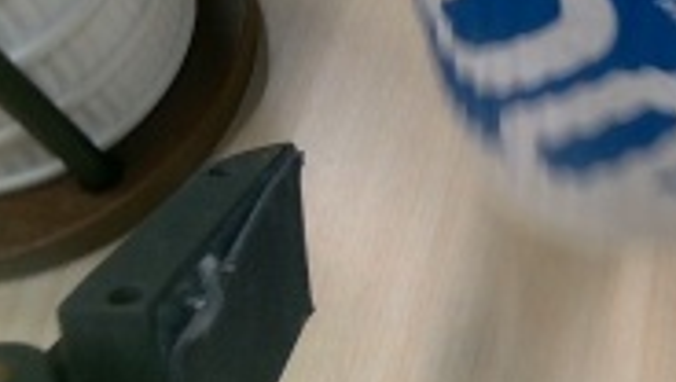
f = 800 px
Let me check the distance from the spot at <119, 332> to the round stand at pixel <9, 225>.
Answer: My estimate is 11 centimeters.
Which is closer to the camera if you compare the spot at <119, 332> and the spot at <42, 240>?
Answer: The closer one is the spot at <119, 332>.
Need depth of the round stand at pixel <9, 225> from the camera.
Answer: Around 17 centimeters.
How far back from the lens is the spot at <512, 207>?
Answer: Estimated at 17 centimeters.
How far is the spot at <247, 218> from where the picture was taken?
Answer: Estimated at 8 centimeters.
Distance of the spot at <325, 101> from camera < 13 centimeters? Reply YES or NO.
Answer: NO
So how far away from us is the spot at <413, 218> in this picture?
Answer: About 17 centimeters from the camera.
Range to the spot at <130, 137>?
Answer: Its depth is about 17 centimeters.
